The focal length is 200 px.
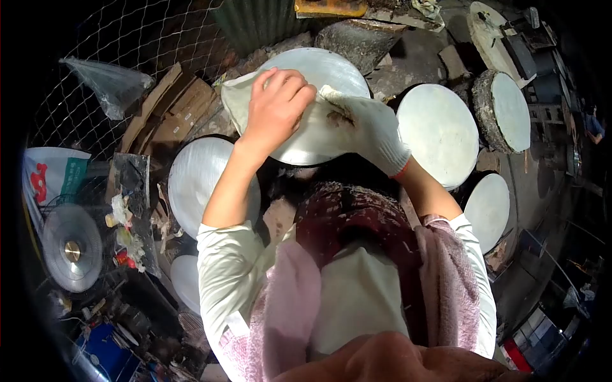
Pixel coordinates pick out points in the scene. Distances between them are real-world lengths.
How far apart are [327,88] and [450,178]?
58.2 cm

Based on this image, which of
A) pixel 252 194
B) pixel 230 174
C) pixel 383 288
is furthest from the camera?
pixel 252 194

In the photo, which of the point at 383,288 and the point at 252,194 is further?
the point at 252,194

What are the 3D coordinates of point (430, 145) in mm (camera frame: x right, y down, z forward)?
(364, -194, 560)

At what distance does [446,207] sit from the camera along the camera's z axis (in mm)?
301

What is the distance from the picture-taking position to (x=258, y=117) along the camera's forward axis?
0.228 metres

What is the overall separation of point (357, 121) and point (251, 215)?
47.8 centimetres

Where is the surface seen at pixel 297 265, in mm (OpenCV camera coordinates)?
(-26, 68, 204)

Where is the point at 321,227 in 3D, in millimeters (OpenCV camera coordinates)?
(1, 40, 323)

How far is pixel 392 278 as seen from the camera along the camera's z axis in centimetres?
22.3

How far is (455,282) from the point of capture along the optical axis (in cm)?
17.6

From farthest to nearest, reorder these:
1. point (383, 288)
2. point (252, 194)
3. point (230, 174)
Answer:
point (252, 194) > point (230, 174) > point (383, 288)

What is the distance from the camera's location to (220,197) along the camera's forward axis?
0.297m

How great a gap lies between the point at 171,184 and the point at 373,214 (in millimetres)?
693

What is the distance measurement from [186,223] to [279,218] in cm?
83.4

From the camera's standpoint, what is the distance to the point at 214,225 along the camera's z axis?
0.314 meters

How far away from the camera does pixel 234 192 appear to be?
11.63 inches

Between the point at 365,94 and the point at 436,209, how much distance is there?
0.412 m

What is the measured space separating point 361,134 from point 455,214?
23.1 cm

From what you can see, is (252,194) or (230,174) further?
(252,194)

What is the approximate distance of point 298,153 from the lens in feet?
1.844

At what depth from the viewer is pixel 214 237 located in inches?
11.58
